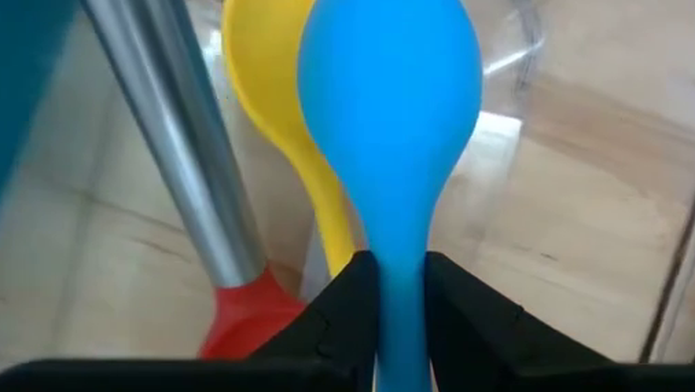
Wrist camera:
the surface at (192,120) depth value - 4.0 in.
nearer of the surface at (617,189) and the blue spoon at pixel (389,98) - The blue spoon at pixel (389,98).
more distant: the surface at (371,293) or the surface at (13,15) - The surface at (13,15).
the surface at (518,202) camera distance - 6.9 in.
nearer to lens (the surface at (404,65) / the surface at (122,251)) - The surface at (404,65).
